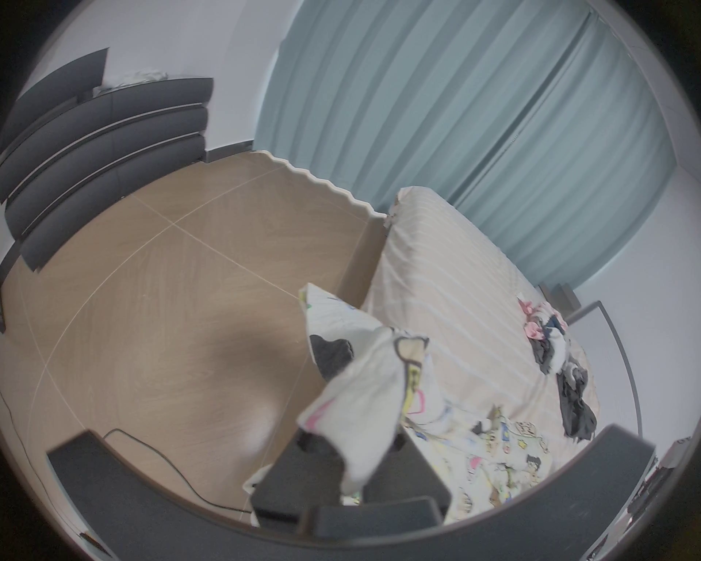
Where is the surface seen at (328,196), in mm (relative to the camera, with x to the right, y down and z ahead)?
(-161, -614, 1318)

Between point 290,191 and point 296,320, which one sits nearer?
point 296,320

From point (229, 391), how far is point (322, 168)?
1.518 metres

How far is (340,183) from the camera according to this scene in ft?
4.612

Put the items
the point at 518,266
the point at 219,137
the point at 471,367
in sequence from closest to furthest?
the point at 471,367 < the point at 219,137 < the point at 518,266

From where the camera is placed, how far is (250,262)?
725mm

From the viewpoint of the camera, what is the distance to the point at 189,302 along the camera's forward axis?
0.523 meters

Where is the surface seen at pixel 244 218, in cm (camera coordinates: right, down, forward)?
(-52.8, -31.2, 85.1)

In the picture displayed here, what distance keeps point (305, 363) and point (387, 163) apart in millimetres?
1331

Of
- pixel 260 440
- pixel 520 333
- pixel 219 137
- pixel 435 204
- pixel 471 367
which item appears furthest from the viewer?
pixel 219 137

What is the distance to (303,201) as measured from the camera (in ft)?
3.769

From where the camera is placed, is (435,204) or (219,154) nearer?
(435,204)

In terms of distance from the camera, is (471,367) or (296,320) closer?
(471,367)

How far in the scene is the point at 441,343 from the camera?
0.309 m

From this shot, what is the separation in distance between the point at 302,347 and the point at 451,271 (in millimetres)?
534

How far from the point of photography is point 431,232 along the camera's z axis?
1.981 feet

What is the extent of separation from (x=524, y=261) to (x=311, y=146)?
2.017 metres

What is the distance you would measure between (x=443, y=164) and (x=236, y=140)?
1.538m

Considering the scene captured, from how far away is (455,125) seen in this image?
34.57 inches

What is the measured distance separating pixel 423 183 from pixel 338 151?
26.01 inches

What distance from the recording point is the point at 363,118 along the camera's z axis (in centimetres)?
102.6

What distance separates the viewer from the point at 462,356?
0.312 m

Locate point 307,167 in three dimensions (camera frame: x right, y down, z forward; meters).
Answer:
(-0.343, -0.913, 1.376)
